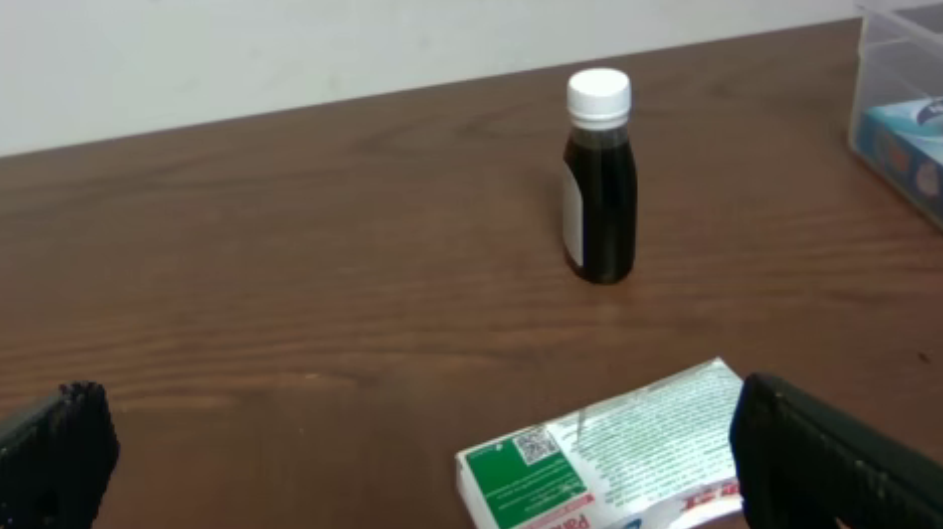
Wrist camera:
> Grasp planning: width of the bottle? Round it. Don't use digits.
three centimetres
> Please report the distance between the lens and the bottle. Round it. Don't use digits.
thirty-three centimetres
